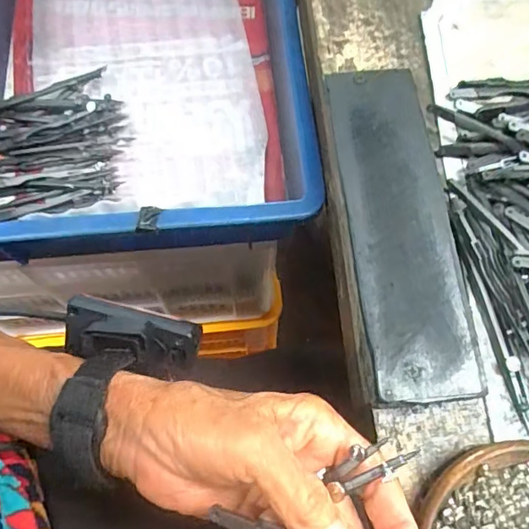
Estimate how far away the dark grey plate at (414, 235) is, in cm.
29.3
